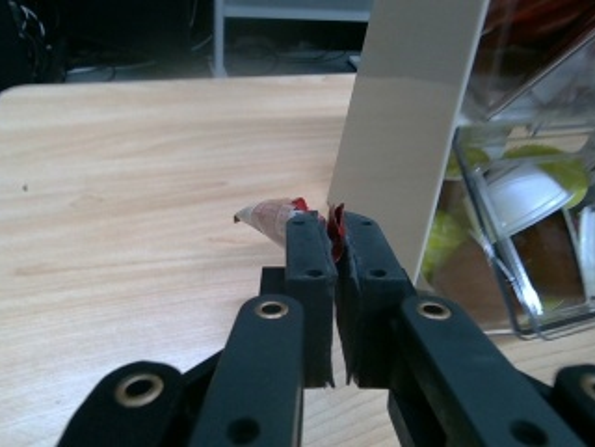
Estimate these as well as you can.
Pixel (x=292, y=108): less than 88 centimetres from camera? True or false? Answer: True.
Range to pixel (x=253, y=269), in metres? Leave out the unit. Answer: 0.26
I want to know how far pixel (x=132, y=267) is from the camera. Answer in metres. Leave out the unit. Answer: 0.25
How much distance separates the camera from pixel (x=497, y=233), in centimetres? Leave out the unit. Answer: 17
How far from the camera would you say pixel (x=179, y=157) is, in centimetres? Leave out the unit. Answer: 33
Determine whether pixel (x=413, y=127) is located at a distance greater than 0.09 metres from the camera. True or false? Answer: True.
